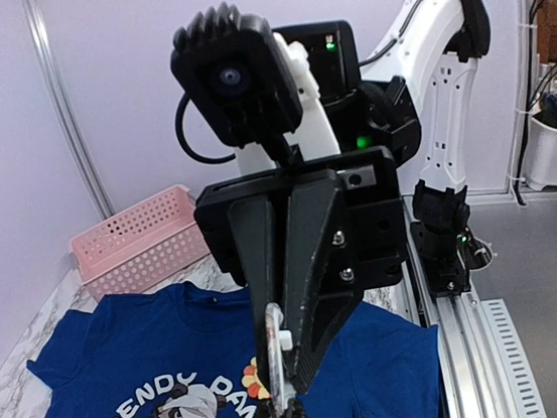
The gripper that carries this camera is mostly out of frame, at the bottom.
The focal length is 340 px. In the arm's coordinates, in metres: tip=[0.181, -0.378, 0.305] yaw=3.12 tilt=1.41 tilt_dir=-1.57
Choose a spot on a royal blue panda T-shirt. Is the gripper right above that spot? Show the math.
Royal blue panda T-shirt: at (151, 375)
Going straight down, the gripper lands at: (280, 413)
Error right in the picture ≈ -0.229 m
Error up in the picture ≈ 0.203 m
Picture right, in the arm's axes = (cos(yaw), sin(yaw)) = (cos(3.12), sin(3.12)) = (-1.000, 0.022)
Picture up, in the arm's axes = (-sin(yaw), cos(yaw)) = (-0.022, -1.000)
Move = error right · picture right + error up · picture up = -0.229 · (-1.000, 0.022) + 0.203 · (-0.022, -1.000) = (0.225, -0.208) m
Target = tip + move = (0.181, -0.378) + (0.225, -0.208) = (0.406, -0.586) m
Distance to move = √(0.225² + (-0.208)²) = 0.306 m
Lined up (within 0.02 m)? 0.306 ≥ 0.02, so no
